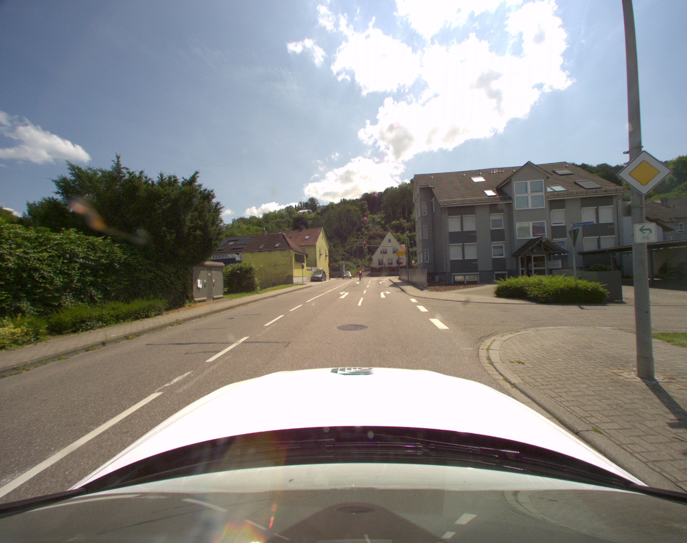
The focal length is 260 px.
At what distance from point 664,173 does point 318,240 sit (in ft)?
145

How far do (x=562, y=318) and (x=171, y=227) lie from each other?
14587 mm

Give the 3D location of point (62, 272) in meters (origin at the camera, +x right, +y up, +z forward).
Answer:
(-8.15, -0.07, 7.33)

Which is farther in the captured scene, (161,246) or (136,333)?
(161,246)

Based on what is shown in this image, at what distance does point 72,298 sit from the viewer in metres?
7.75

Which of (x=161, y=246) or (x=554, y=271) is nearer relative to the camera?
(x=161, y=246)

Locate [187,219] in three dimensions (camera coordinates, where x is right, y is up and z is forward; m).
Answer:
(-6.97, 2.17, 11.17)

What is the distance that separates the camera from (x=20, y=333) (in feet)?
19.8

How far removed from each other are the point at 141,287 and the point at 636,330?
1527 cm

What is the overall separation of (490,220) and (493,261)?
3791 mm

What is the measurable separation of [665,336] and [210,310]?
1382 cm

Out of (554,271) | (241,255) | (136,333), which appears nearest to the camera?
(136,333)

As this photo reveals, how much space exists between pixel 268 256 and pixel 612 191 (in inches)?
1435

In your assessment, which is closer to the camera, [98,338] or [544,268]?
[98,338]

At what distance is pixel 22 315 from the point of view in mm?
6584

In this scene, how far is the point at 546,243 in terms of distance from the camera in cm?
2188

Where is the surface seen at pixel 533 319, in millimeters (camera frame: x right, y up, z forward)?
(5386, -1427, 7487)

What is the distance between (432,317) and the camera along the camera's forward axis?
8.25 meters

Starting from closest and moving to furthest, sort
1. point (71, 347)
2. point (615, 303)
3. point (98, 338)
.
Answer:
point (71, 347)
point (98, 338)
point (615, 303)

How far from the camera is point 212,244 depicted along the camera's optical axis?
12958 mm

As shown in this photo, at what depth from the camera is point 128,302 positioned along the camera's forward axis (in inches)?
377

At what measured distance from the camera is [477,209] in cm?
2401

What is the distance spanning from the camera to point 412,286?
71.2 feet
